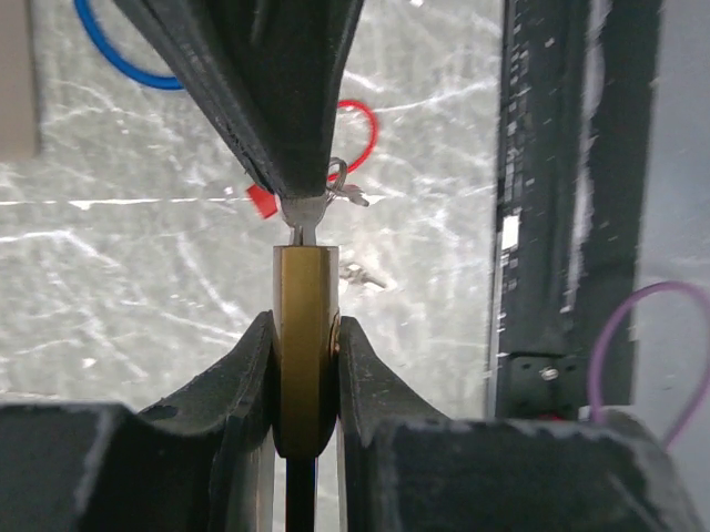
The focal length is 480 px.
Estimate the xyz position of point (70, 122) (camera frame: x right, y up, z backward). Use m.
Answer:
(-0.292, 0.147, -0.475)

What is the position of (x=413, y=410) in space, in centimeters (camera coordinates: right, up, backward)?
(0.9, -2.3, -7.8)

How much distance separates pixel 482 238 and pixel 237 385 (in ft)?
1.30

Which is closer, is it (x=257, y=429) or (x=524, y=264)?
(x=257, y=429)

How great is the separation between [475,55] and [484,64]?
0.01 meters

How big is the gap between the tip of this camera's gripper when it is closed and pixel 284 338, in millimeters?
49

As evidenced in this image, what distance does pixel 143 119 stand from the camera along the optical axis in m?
0.47

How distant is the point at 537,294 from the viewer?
458 mm

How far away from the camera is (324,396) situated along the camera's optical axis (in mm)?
101

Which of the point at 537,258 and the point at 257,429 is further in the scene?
the point at 537,258

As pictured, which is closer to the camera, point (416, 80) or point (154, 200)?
point (416, 80)

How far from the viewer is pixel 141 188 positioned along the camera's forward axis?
0.48 m

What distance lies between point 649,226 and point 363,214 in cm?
25.6

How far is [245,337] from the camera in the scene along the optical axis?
0.12m

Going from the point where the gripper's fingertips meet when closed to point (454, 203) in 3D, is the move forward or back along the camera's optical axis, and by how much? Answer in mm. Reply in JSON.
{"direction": "forward", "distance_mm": 303}

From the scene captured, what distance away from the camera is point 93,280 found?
0.51m

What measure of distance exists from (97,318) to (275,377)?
19.36 inches

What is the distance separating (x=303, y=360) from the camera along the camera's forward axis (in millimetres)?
100

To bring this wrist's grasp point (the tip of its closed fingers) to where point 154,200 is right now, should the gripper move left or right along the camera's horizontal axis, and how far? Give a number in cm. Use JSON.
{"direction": "left", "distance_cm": 19.3}

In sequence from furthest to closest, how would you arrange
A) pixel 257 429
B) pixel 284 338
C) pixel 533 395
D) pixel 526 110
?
pixel 533 395, pixel 526 110, pixel 284 338, pixel 257 429

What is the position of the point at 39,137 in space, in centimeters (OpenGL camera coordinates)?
(-32.9, 13.3, -48.2)

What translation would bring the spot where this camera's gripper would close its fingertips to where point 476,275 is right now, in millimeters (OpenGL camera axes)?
(128, 9, -314)

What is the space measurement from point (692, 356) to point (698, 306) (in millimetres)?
48

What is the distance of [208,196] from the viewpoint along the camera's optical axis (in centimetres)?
47.5

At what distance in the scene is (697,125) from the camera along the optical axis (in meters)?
0.42

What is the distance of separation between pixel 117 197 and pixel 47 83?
133 mm

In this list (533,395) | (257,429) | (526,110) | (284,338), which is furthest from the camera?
(533,395)
